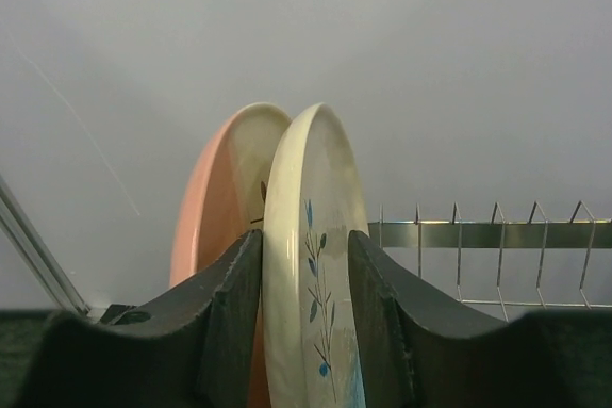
Q1. What about the plate at <321, 362>, within 0.9 inches of the jaw tips? Answer in JSON.
A1. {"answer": false}

